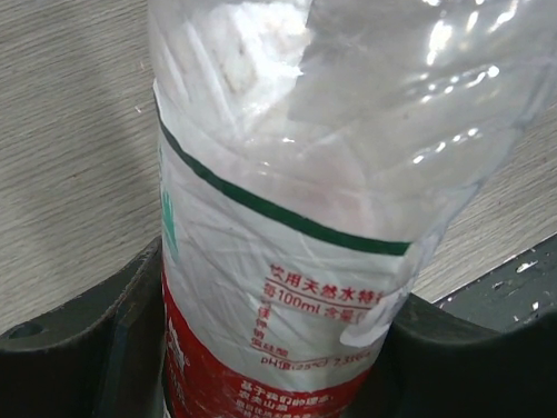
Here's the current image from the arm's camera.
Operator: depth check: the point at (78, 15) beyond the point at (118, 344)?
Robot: yes
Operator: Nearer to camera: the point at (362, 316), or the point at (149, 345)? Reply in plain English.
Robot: It looks like the point at (362, 316) is nearer.
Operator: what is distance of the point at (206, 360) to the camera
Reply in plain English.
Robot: Looks like 3.2 inches.
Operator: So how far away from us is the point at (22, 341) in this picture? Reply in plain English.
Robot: The depth is 2.6 inches.
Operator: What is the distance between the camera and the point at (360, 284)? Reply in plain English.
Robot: Looks like 2.7 inches.
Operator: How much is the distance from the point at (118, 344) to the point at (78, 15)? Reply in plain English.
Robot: About 7.4 inches, straight-line.
